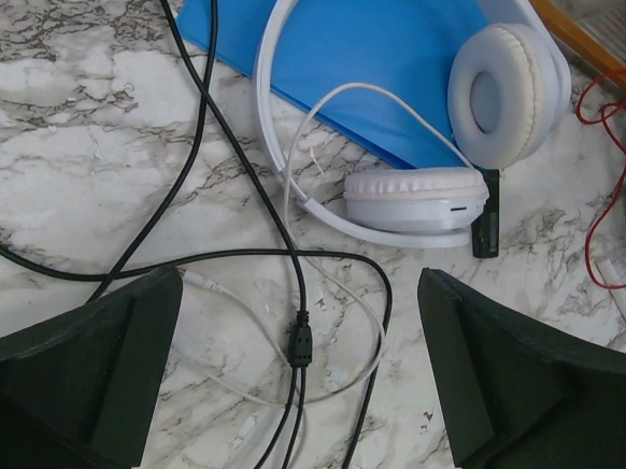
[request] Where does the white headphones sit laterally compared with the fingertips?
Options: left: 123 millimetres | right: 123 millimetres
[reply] right: 123 millimetres
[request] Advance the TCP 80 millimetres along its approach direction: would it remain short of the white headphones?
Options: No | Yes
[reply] Yes
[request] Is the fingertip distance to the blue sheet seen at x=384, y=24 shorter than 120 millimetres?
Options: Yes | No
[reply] No
